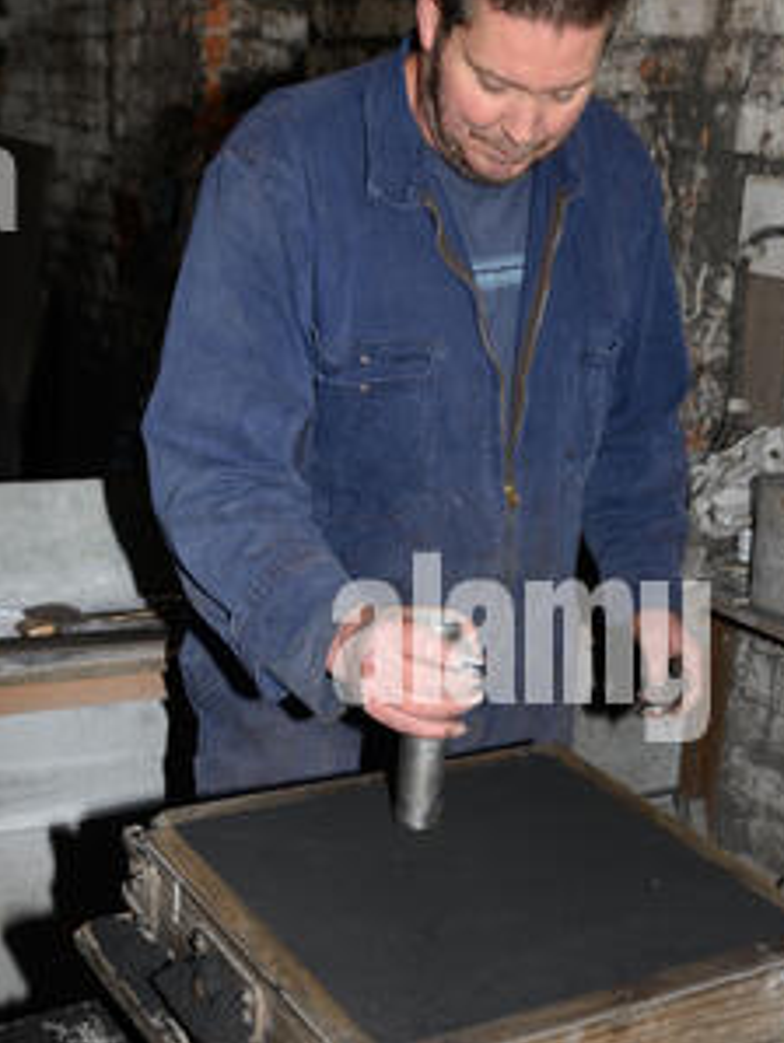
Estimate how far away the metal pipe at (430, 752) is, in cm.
146.2
